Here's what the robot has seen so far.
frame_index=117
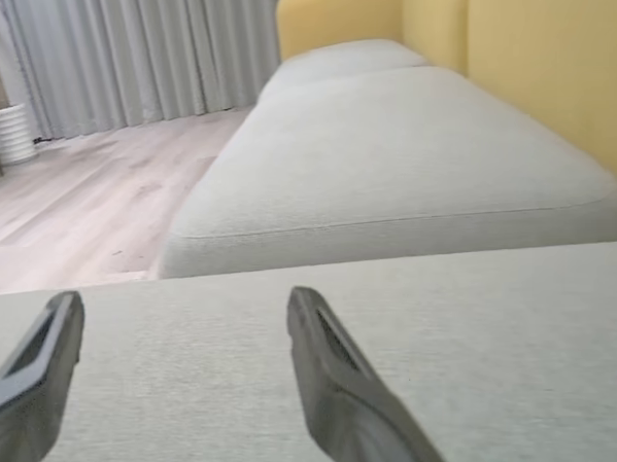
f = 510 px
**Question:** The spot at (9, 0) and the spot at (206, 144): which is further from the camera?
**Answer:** spot at (9, 0)

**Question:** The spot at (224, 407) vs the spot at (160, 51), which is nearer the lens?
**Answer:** spot at (224, 407)

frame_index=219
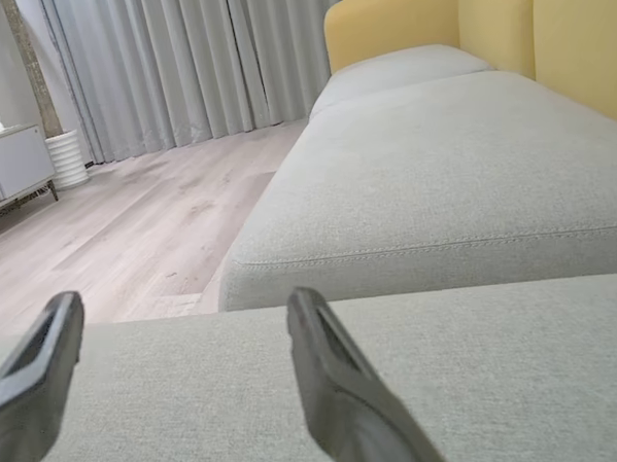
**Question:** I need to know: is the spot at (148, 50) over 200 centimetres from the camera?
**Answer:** yes

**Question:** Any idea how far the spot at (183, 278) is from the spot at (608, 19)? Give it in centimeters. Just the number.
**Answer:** 107.5

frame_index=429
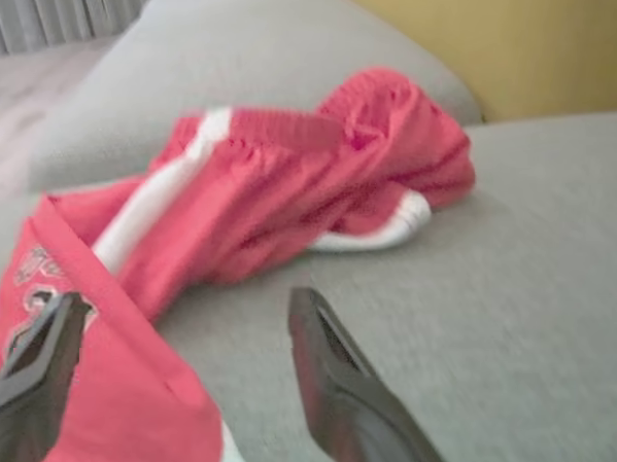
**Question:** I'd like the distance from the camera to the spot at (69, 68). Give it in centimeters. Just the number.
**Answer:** 247.0

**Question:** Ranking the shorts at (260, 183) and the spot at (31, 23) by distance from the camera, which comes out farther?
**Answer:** spot at (31, 23)

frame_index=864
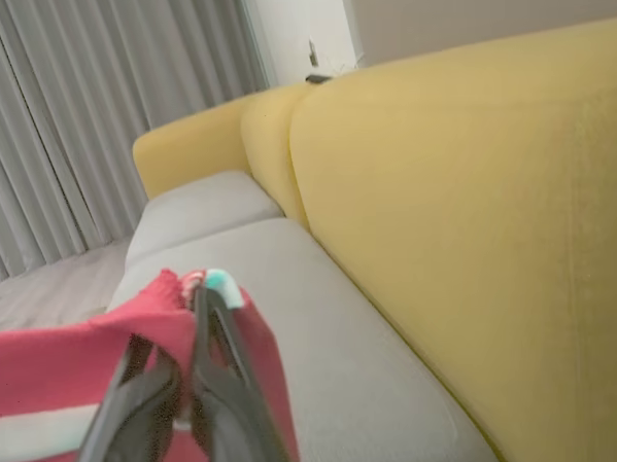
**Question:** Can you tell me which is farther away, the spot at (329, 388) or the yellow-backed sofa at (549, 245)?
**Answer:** spot at (329, 388)

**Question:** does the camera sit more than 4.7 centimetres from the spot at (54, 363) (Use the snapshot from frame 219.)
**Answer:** yes

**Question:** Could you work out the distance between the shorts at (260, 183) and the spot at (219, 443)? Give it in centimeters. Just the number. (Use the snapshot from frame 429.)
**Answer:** 12.6

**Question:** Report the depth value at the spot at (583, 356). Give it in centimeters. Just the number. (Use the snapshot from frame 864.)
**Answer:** 46.2

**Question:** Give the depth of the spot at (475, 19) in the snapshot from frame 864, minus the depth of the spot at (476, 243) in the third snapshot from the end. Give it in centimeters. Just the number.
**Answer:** 43.7

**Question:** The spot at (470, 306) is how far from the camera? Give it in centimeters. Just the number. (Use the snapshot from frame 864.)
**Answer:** 58.1

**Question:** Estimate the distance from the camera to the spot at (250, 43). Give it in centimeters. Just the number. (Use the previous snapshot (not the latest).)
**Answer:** 77.9

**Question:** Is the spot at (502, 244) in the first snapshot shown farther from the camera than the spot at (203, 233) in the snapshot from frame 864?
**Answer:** no

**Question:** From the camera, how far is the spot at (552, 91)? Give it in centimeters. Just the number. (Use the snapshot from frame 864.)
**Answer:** 46.3

